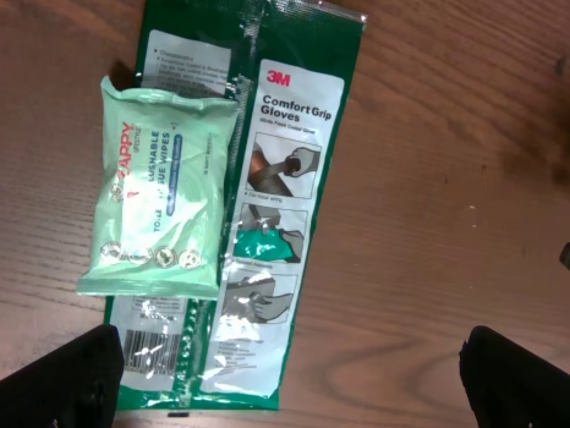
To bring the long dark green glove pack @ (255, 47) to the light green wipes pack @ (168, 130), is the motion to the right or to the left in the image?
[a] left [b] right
a
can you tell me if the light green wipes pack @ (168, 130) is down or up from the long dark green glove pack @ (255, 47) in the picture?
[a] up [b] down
b
